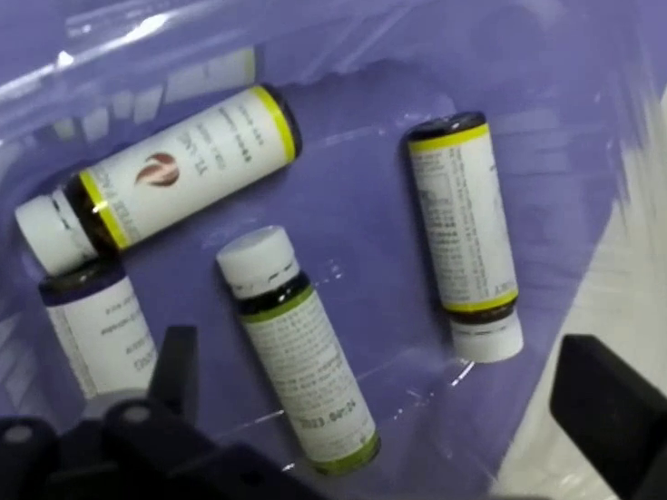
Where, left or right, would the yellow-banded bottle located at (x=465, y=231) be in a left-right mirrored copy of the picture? Left.
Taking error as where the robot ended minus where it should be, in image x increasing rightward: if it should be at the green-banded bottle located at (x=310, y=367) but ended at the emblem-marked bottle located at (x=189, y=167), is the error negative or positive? Negative.
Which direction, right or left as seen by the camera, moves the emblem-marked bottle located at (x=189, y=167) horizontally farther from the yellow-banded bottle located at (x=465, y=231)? Left.
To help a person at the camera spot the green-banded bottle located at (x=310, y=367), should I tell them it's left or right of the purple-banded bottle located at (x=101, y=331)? Right.
